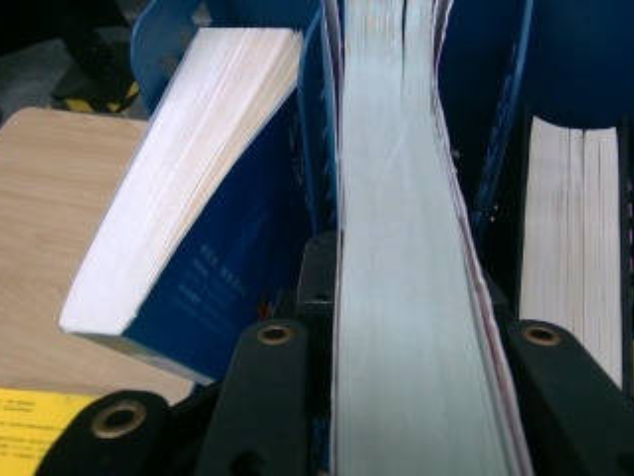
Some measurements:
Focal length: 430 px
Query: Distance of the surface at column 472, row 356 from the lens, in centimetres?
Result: I'd say 6.8 cm.
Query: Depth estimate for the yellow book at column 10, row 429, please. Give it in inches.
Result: It's roughly 15.3 in from the lens.
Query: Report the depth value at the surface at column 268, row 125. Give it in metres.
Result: Its depth is about 0.198 m.
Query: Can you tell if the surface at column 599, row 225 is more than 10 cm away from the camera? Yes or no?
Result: yes
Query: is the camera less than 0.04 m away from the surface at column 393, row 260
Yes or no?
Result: no
